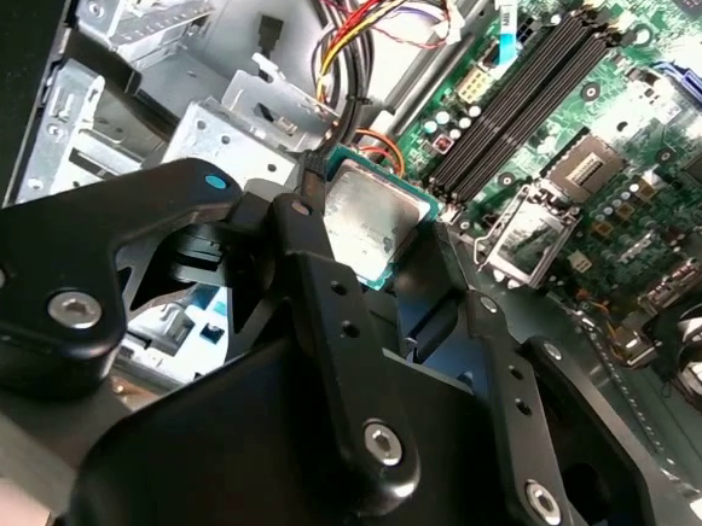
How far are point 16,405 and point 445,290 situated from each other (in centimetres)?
9.8

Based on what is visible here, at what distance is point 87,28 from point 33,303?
0.130 metres

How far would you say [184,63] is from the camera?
28.8 cm

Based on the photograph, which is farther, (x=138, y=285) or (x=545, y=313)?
(x=545, y=313)

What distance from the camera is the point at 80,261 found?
0.070 meters

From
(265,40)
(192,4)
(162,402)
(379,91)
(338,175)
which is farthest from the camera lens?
(379,91)

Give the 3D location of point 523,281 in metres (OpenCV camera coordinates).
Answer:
(0.128, 0.014, 0.356)

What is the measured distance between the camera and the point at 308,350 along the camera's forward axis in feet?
0.255

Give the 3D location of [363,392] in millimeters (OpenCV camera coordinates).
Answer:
(2, 19, 71)

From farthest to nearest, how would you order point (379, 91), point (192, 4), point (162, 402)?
point (379, 91) → point (192, 4) → point (162, 402)

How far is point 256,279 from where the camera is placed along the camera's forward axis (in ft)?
0.365

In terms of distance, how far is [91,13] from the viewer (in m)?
0.149

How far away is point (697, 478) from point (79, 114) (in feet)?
1.236

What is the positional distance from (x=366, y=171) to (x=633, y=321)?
317mm

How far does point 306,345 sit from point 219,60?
11.45 inches

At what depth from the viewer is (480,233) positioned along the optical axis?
14.31 inches

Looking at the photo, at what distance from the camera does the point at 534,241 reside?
36.8cm

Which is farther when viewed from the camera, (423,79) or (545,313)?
(545,313)

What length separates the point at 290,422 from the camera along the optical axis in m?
0.069

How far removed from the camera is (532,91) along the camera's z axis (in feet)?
0.987

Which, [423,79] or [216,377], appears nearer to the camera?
[216,377]

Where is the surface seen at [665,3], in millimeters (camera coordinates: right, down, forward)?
(182, -151, 278)

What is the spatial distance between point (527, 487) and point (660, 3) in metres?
0.316
